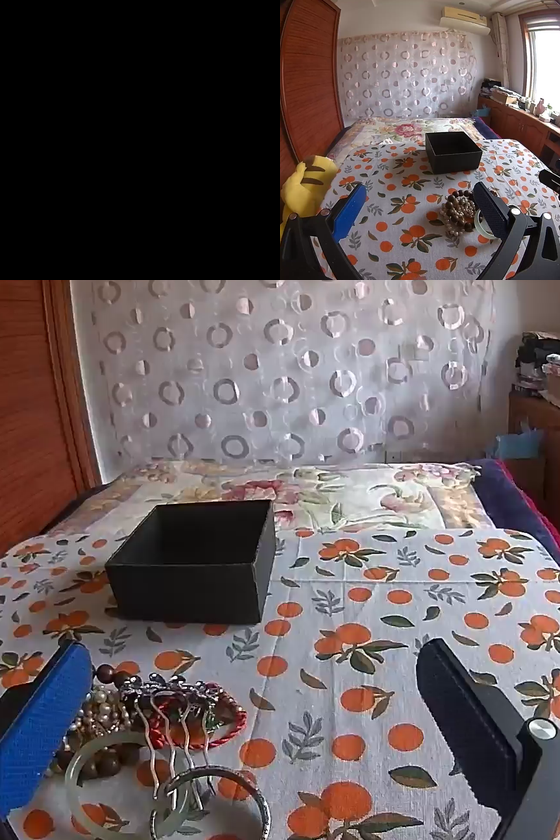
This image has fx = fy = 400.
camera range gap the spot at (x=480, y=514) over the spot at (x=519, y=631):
79.5 cm
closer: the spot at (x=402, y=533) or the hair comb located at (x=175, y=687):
the hair comb located at (x=175, y=687)
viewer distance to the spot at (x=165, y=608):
32.4 cm
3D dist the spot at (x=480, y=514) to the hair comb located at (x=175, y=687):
108.1 cm
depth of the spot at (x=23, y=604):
36.3 cm
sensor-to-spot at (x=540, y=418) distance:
156.8 cm
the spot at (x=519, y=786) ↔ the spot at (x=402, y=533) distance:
39.2 cm
